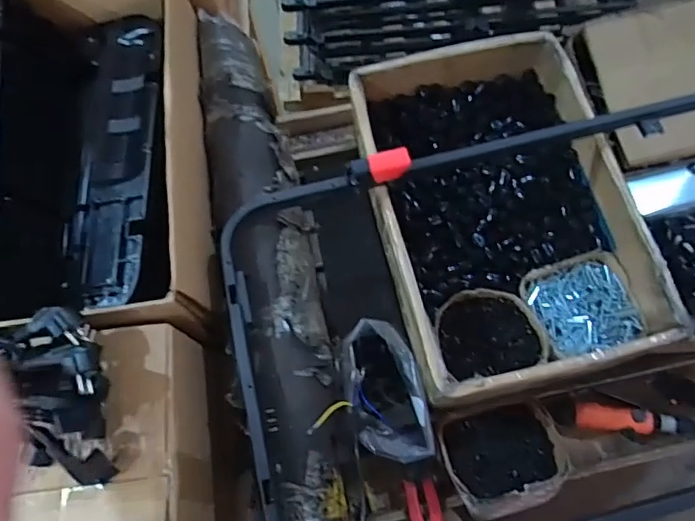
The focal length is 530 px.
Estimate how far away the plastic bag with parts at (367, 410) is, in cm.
78.0
